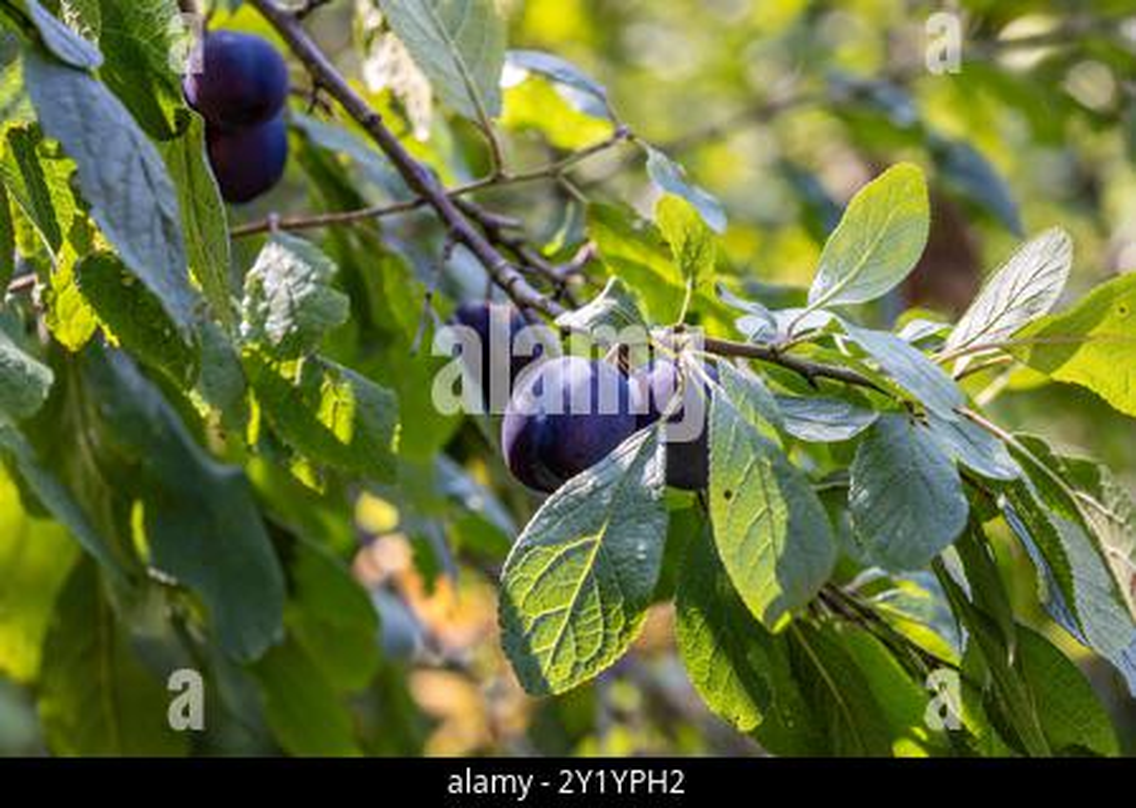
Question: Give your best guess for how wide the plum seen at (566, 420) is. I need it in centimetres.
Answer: Approximately 3.4 centimetres.

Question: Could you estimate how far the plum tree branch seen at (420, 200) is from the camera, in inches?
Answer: It's 28.4 inches away.

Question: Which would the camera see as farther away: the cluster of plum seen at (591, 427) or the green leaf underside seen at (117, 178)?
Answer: The more distant is the cluster of plum.

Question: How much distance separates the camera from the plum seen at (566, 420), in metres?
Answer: That's 0.598 metres.

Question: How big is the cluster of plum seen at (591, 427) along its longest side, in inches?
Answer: Maybe 2.6 inches.

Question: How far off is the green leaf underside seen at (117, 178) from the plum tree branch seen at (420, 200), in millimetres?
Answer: The distance is about 214 millimetres.

